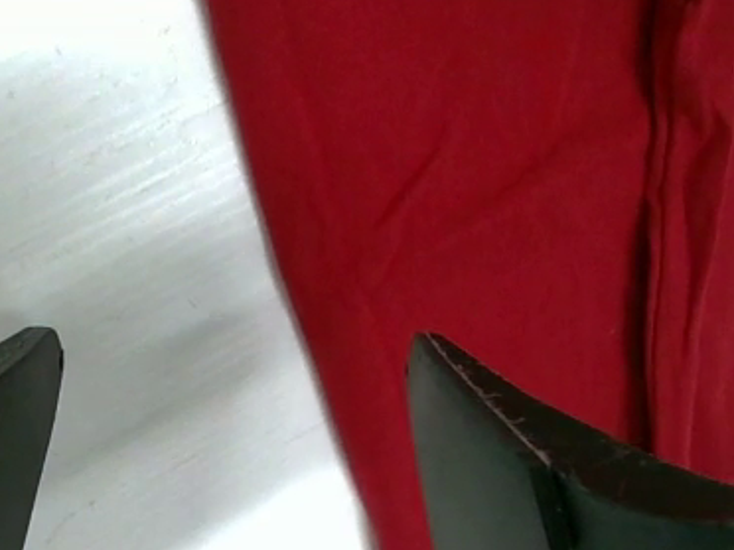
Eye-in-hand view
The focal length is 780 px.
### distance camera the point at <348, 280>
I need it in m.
about 0.203 m

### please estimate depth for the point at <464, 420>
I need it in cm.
about 10.9 cm

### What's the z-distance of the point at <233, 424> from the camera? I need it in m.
about 0.203 m

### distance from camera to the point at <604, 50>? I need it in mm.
about 227 mm

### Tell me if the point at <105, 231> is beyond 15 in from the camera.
nope

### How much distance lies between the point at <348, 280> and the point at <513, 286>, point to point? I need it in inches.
about 2.3 in

